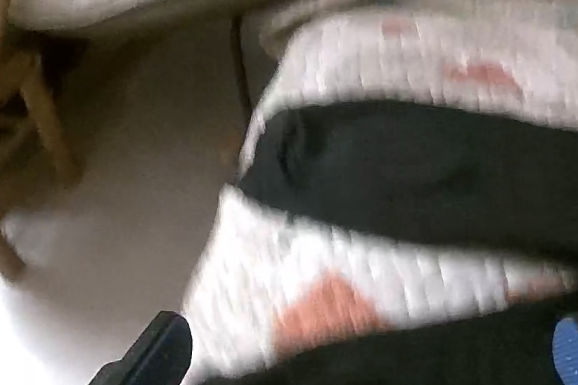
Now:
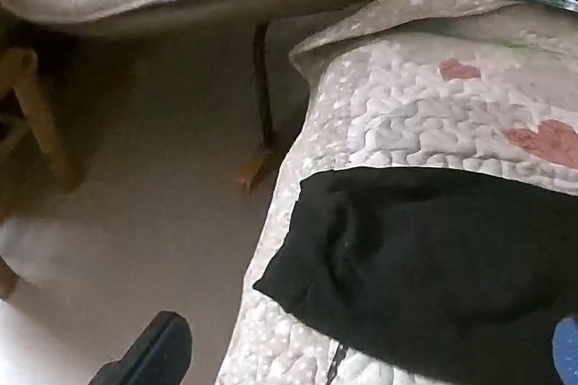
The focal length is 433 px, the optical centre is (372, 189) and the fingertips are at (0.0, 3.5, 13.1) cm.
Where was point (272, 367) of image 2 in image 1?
[238, 252]
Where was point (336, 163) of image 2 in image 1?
[292, 103]
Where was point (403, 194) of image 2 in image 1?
[345, 115]
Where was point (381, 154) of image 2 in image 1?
[329, 93]
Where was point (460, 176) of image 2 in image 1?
[394, 103]
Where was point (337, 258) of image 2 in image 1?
[289, 160]
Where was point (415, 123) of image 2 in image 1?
[357, 67]
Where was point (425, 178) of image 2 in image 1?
[362, 102]
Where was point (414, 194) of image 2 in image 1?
[354, 115]
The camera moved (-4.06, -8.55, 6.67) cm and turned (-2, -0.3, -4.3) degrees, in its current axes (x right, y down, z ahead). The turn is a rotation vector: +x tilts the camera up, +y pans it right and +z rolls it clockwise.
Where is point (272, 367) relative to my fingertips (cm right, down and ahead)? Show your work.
Same point in image 1: (238, 252)
Lens distortion: too large to triangulate
Estimated depth ≈ 26.1 cm
Right of the camera ≈ -6.6 cm
Down from the camera ≈ 11.7 cm
From the fingertips = (right, down, depth) - fingertips = (-6.6, 11.7, 26.1) - (0.0, 3.5, 13.1) = (-6.6, 8.2, 13.0) cm
If I closed now, would that point be between the fingertips? no
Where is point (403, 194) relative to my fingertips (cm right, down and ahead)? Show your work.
Same point in image 1: (345, 115)
Lens distortion: small
With the camera's turn undone = (345, 115) rotated by (2, 0.3, 4.3) degrees = (353, 98)
Shift in y = 98 - 194 = -96 px
Pixels from centre = 98 - 189 = -91 px
Depth = (focal length × move down - pixels from centre × move ahead) / shift = (433 × (-8.55) - (-91) × 6.67) / (-96) = (-3702.15 - (-606.97)) / (-96) = -3095.18 / (-96) = 32.2 cm
Right of the camera = (x - centre x) × depth / focal length = (403 - 372) × 32.2 / 433 = 2.3 cm
Down from the camera = (y - centre y) × depth / focal length = (194 - 189) × 32.2 / 433 = 0.4 cm
From the fingertips = (right, down, depth) - fingertips = (2.3, 0.4, 32.2) - (0.0, 3.5, 13.1) = (2.3, -3.1, 19.1) cm
If I closed now, would that point be between the fingertips? no
